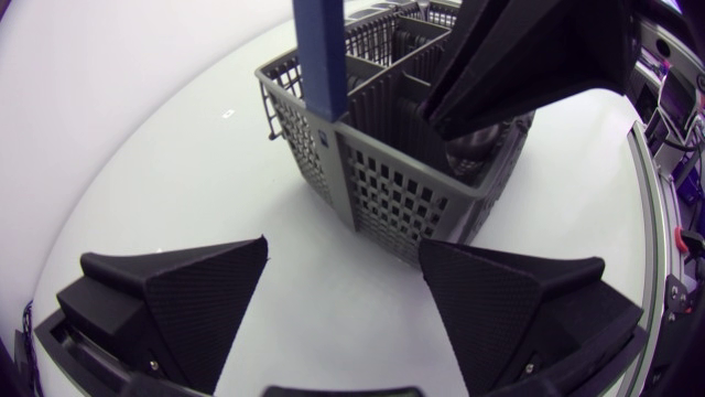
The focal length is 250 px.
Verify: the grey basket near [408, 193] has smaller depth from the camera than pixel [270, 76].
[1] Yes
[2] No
1
